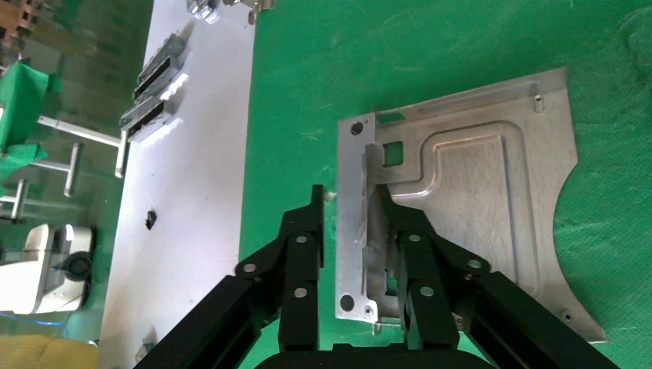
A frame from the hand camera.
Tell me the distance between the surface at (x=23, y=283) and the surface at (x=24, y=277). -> roughly 4.2 centimetres
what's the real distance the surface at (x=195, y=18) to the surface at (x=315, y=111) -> roughly 49.2 centimetres
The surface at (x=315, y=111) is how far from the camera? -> roughly 24.9 centimetres
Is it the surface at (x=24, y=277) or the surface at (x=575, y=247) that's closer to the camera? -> the surface at (x=575, y=247)
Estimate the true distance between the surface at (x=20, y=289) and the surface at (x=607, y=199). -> roughly 313.6 centimetres
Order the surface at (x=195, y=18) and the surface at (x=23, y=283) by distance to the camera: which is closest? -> the surface at (x=195, y=18)
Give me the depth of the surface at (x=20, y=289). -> roughly 226.2 centimetres
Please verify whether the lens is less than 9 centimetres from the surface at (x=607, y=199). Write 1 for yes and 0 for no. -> 0
